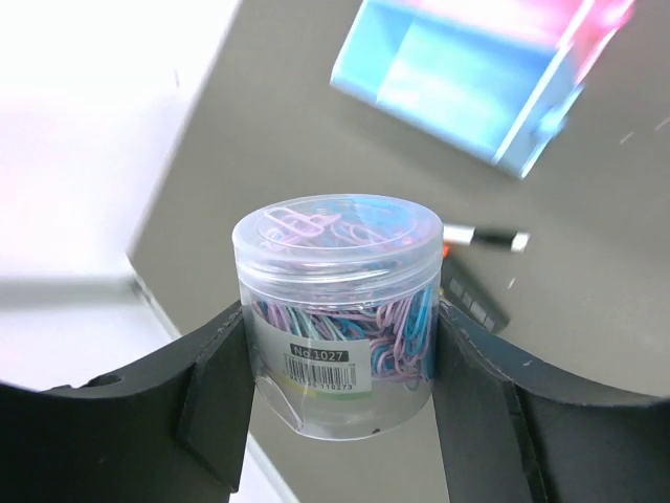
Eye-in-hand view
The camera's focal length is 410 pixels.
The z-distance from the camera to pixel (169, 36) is 0.494 metres.
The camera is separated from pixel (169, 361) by 0.088 metres.
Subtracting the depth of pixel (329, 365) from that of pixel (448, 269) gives 0.230 metres.
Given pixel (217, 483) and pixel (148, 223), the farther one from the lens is pixel (148, 223).
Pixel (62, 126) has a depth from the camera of 0.474 metres.
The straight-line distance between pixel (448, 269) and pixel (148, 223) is 0.476 metres.
